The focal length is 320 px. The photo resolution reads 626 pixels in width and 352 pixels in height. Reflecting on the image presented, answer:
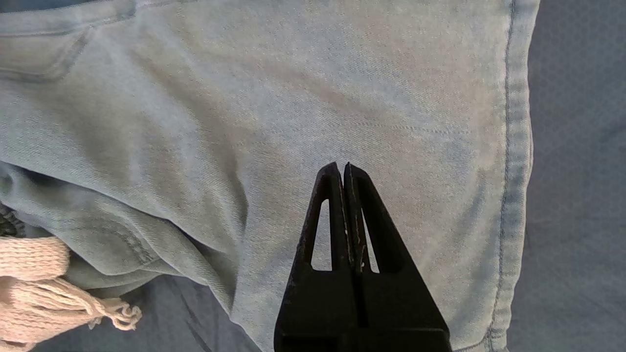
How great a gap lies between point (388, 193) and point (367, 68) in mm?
93

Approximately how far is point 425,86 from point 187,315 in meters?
0.272

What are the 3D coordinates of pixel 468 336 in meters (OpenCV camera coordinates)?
(0.129, 0.132, 0.259)

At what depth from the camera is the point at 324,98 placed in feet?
0.758

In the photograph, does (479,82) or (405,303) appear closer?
(405,303)

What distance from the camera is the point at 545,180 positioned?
0.249 metres

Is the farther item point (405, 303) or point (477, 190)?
point (477, 190)

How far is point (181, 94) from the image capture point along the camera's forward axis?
23.1cm

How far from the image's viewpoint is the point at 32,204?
0.701 ft

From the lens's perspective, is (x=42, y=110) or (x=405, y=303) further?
(x=42, y=110)

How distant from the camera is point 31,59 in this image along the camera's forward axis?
234 mm

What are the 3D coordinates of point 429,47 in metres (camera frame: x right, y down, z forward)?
(0.083, -0.093, 0.224)

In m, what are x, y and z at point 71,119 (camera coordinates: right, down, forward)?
(-0.168, -0.041, 0.218)

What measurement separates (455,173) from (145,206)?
226mm

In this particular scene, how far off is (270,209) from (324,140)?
0.209 ft

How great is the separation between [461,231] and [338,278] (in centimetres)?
19.7

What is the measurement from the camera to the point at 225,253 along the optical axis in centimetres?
24.2

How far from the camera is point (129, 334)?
283mm

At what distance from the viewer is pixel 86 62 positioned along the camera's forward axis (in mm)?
235

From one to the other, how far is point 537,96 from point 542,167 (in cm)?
5.6

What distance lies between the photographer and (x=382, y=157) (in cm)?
23.4
